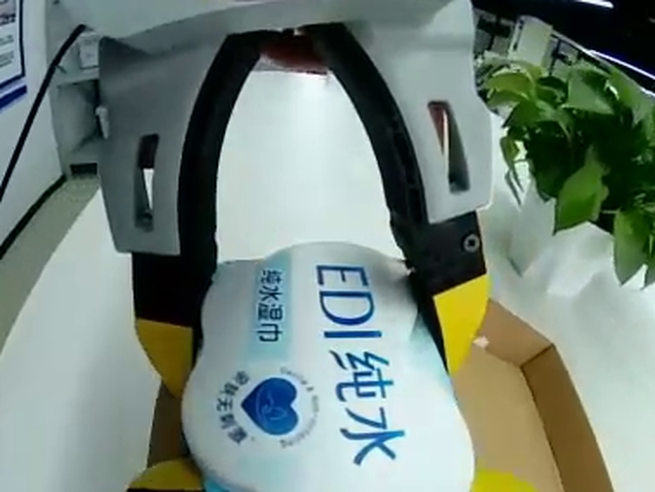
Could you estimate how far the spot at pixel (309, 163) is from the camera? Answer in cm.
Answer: 61.6
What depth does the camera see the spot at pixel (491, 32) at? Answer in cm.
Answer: 522.1
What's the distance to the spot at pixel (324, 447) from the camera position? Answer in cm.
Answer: 7.2
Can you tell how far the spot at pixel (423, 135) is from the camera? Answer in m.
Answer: 0.087
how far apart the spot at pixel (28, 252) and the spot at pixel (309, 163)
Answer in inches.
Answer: 65.1
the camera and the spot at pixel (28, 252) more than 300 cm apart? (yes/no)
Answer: No.
